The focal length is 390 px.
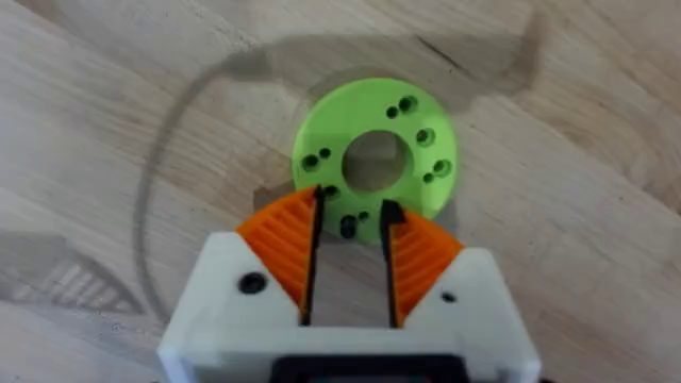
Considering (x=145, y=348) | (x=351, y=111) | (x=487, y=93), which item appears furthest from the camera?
(x=145, y=348)

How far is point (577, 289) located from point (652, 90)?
12.8 cm

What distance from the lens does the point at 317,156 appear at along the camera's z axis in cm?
19.9

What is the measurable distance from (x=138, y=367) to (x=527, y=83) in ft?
0.936

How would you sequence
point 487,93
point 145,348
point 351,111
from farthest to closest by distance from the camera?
point 145,348, point 487,93, point 351,111

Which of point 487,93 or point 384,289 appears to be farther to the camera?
point 384,289

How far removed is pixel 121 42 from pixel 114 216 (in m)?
0.093

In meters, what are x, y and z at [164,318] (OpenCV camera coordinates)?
(-0.108, 0.080, 0.233)

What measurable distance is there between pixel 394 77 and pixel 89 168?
171 mm

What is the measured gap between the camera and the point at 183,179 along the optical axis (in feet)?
0.702

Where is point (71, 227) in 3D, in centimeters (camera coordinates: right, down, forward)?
(-15.2, 2.3, 21.6)

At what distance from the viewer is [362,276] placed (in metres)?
0.236

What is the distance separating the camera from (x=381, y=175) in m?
0.217

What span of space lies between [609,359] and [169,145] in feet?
1.030

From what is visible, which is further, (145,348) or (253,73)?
(145,348)

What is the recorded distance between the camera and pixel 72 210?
0.700 ft

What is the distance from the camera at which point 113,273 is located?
0.224 meters

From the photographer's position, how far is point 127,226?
21.8cm

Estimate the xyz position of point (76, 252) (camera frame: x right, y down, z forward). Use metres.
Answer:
(-0.152, 0.038, 0.219)

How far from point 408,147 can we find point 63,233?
0.642 ft

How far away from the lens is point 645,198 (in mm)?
239

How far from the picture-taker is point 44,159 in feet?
0.675

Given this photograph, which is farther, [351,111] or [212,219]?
[212,219]
